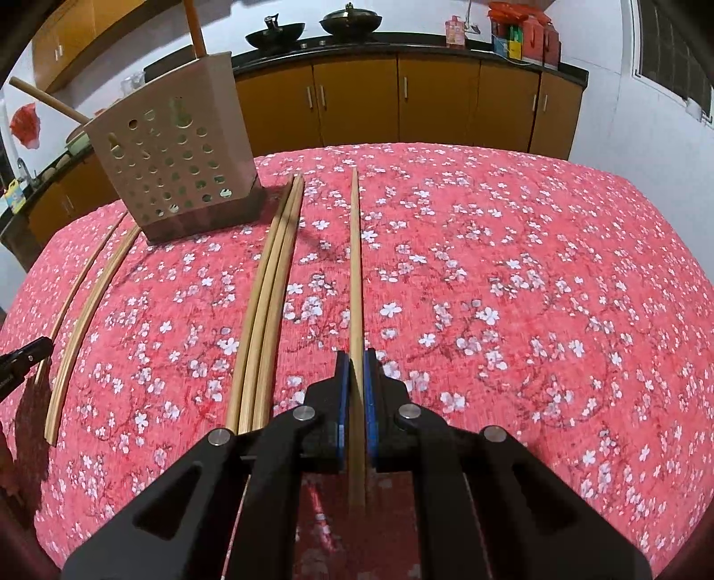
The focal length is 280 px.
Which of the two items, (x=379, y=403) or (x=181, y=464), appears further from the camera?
(x=379, y=403)

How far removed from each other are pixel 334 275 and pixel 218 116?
13.7 centimetres

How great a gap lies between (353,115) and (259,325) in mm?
1268

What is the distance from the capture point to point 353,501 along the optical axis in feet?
0.29

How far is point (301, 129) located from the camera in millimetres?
1125

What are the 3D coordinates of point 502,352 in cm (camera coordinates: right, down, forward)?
(7.5, 3.2, 12.5)

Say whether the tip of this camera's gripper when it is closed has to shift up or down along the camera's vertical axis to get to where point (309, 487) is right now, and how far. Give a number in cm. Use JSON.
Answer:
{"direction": "down", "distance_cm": 4.6}

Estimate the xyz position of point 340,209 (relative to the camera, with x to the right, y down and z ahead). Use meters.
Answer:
(-0.013, -0.065, 0.214)

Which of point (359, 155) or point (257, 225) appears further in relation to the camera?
point (359, 155)

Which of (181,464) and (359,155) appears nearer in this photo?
(181,464)

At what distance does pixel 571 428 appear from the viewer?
0.302ft

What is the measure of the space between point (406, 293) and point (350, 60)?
4.038ft

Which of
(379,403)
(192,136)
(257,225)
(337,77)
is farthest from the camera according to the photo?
(337,77)

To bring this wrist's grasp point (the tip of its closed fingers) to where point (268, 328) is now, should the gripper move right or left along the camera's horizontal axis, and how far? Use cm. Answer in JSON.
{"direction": "left", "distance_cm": 4.8}

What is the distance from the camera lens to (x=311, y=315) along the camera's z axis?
5.88 inches

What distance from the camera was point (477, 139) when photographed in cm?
120.2

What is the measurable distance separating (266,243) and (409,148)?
0.21 metres

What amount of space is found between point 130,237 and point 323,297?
249mm

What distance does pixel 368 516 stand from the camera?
83mm

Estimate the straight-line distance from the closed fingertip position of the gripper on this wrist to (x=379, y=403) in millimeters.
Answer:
45

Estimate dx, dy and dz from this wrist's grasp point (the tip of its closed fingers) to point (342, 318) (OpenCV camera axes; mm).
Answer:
(-8, -21, 18)

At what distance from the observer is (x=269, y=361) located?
0.13m

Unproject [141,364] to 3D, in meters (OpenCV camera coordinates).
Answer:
(-0.138, 0.048, 0.131)

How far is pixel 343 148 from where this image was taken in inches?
11.75

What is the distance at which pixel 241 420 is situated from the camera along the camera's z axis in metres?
0.11

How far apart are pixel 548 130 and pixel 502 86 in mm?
418

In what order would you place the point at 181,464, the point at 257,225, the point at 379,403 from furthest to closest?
the point at 257,225
the point at 379,403
the point at 181,464
